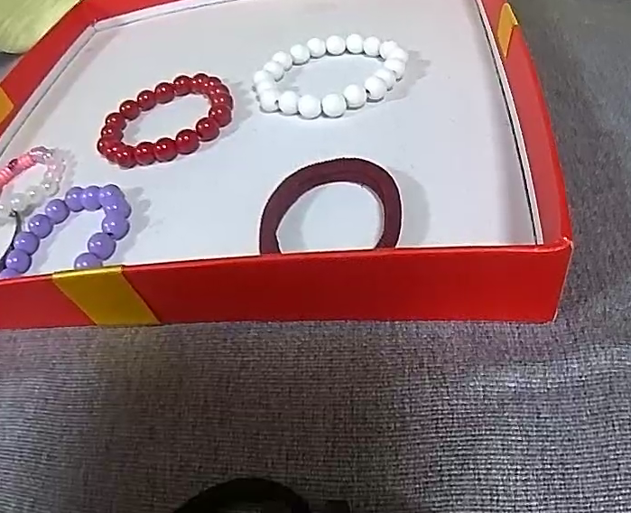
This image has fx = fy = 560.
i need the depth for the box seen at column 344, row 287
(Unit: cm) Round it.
14
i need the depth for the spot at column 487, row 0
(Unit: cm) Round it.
26
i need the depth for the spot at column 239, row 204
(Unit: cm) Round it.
19
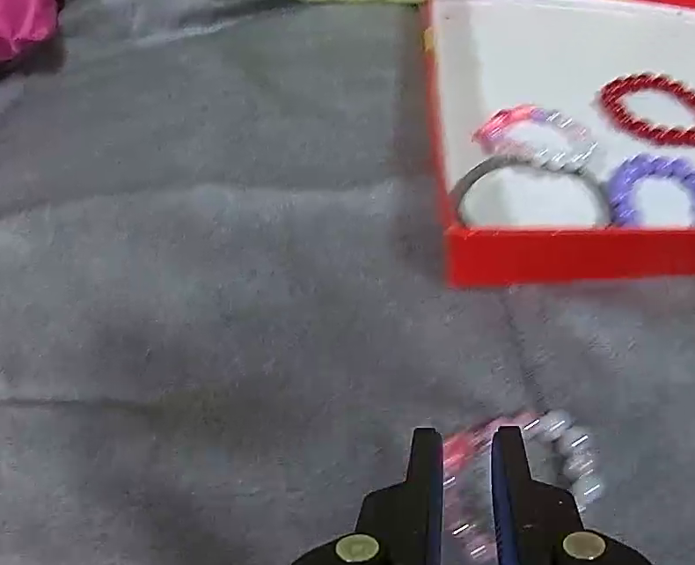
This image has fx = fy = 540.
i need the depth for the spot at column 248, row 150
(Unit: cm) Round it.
26
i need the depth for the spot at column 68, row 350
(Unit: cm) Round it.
20
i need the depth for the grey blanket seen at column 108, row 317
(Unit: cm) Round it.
20
